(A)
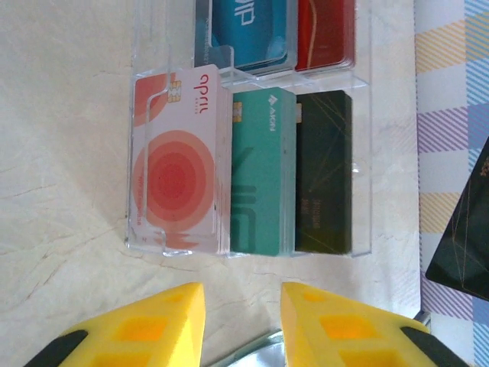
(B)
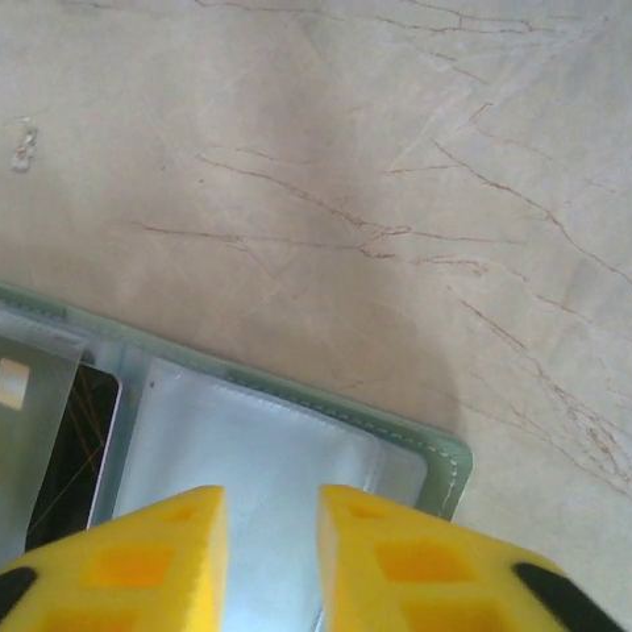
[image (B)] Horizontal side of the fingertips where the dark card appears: left
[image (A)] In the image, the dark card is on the right.
